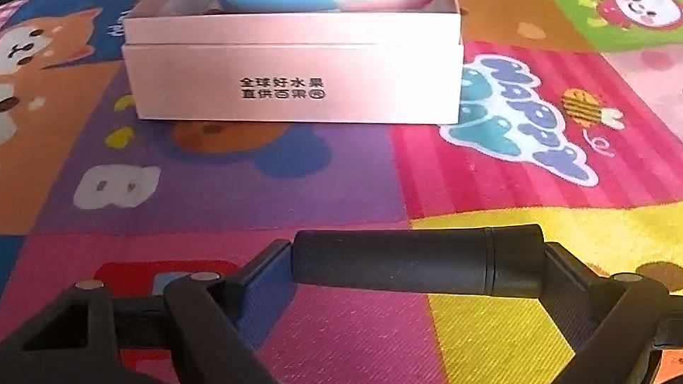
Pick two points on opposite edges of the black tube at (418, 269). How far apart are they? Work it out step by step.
True span ≈ 1.6 cm
Edges: (418, 231), (418, 292)
Span in pixels = 292 - 231 = 61 px
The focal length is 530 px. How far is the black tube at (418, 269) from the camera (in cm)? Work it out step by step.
Distance = focal length * true span / span in pixels = 530 * 1.6 / 61 = 13.9 cm
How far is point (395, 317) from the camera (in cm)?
19.8
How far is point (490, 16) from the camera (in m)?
0.464
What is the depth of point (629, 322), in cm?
7.6
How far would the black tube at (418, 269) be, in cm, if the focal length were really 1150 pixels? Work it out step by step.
Distance = focal length * true span / span in pixels = 1150 * 1.6 / 61 = 30.2 cm
